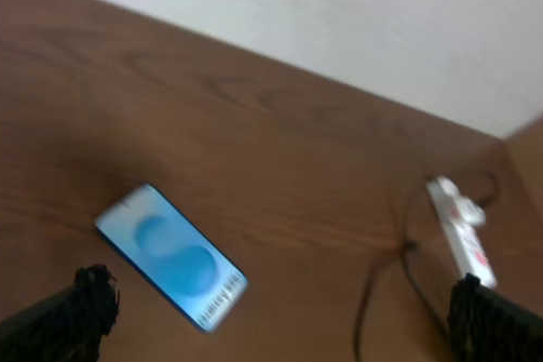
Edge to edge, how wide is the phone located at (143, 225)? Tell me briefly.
Edge to edge, the phone located at (143, 225) spans 7.4 cm.

